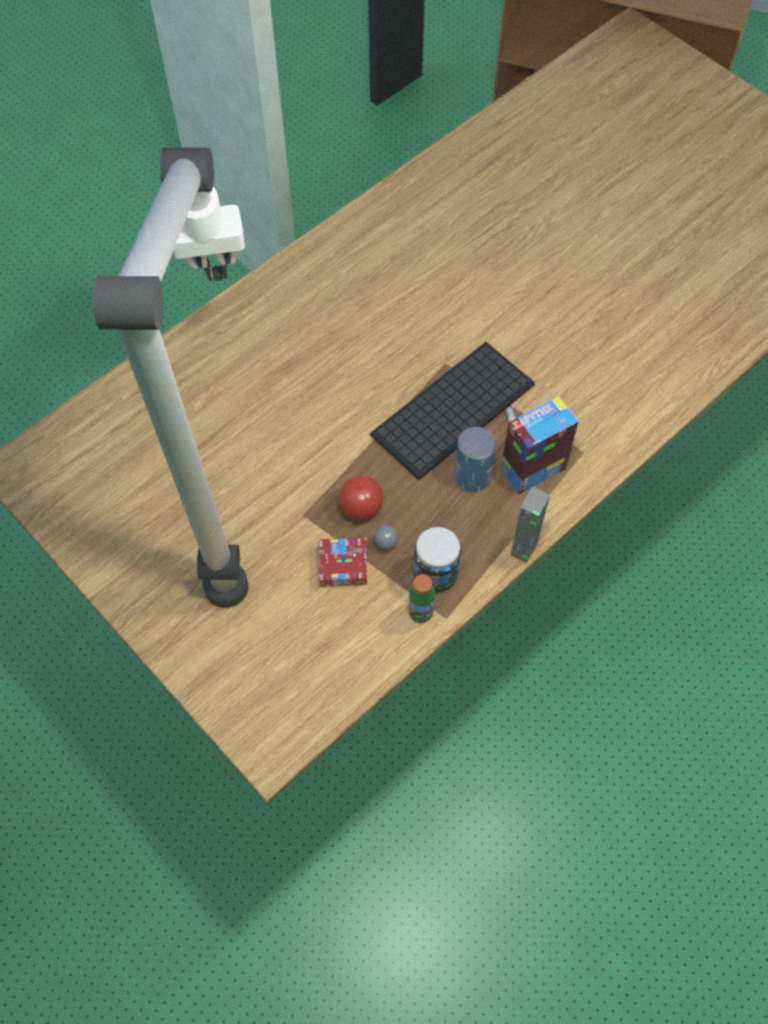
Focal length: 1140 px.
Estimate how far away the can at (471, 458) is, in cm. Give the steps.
Real span ≈ 6.3 cm
Endpoints: (456, 457), (493, 461)
Apparent span = √((493 - 456)² + (461 - 457)²) = 37 px
Depth = focal length · real span / apparent span = 1140 · 6.3 / 37 = 194.1 cm
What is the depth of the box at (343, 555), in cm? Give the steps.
Real span ≈ 8.3 cm
Endpoints: (343, 538), (343, 585)
Apparent span = 585 - 538 = 47 px
Depth = focal length · real span / apparent span = 1140 · 8.3 / 47 = 201.3 cm
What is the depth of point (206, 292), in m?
3.29
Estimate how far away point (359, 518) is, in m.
1.97
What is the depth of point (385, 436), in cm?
207.3
